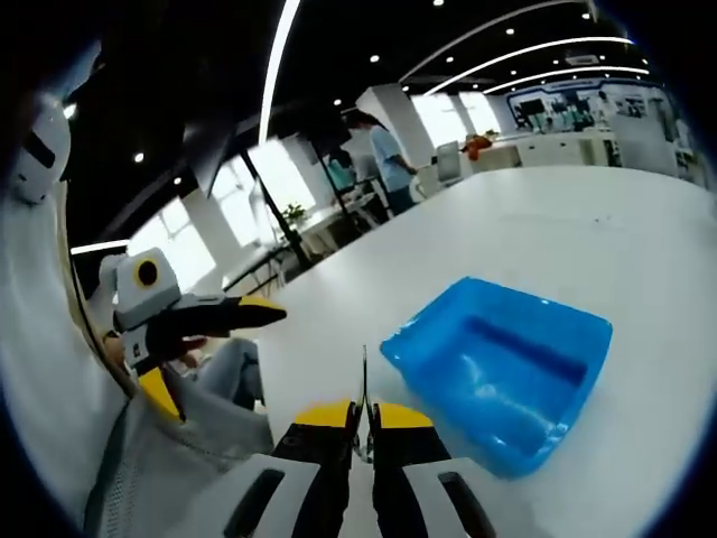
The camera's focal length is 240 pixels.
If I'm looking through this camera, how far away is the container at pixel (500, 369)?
0.176 metres
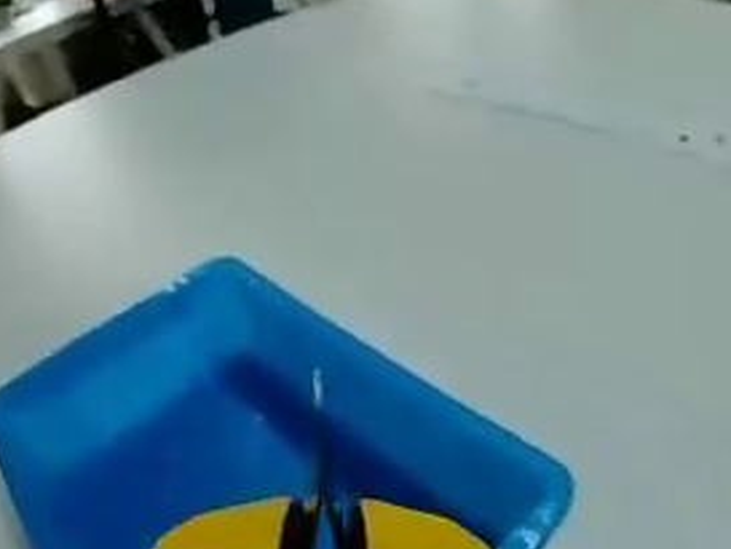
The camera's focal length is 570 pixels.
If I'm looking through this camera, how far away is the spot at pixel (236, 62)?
0.651 metres
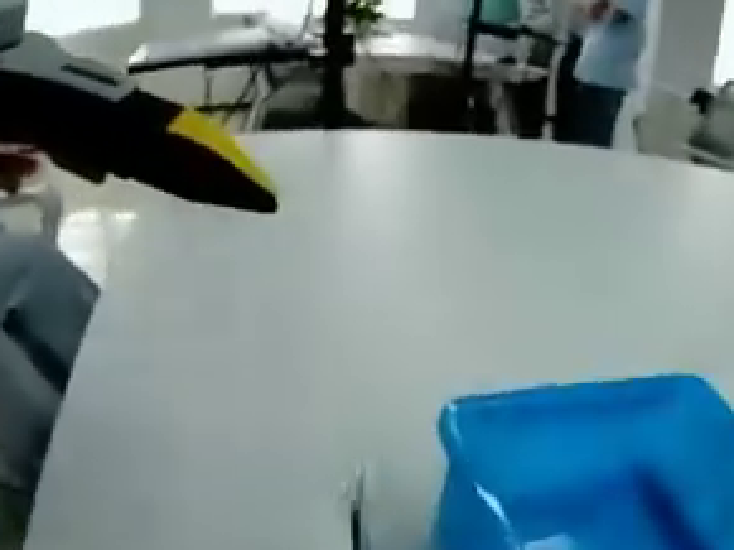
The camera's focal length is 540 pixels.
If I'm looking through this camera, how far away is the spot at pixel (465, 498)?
0.151 metres
